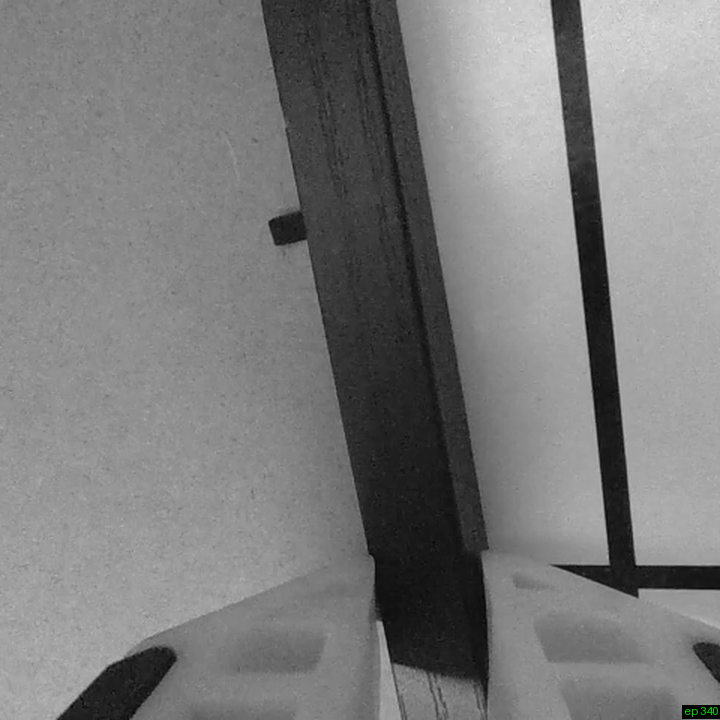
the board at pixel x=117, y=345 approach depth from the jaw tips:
0.04 metres.
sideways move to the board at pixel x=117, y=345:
0.06 metres to the left.
